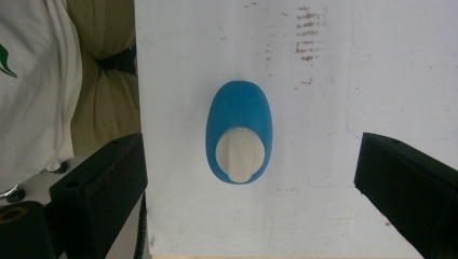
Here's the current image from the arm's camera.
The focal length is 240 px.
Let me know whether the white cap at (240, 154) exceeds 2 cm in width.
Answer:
yes
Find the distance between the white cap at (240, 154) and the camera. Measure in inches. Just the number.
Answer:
5.9
